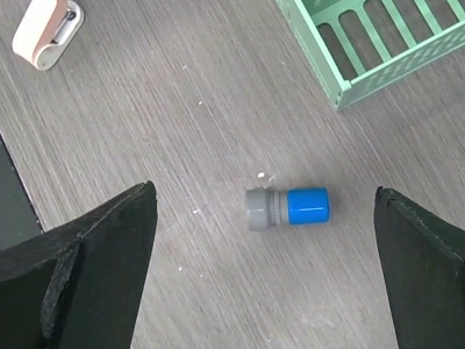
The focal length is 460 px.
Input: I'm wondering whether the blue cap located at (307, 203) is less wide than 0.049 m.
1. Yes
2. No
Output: 1
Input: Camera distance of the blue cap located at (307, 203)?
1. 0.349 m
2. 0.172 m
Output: 1
